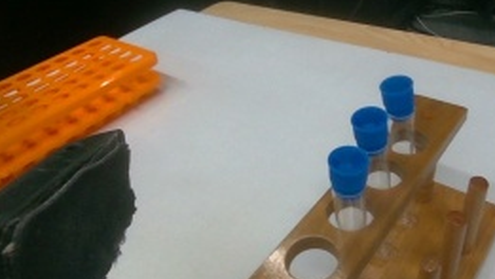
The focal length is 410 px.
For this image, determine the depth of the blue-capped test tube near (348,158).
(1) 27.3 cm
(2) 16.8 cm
2
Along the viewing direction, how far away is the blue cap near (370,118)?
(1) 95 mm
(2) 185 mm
2
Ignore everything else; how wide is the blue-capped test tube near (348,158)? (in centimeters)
1.3 cm
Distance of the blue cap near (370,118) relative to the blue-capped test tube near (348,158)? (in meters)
0.027 m
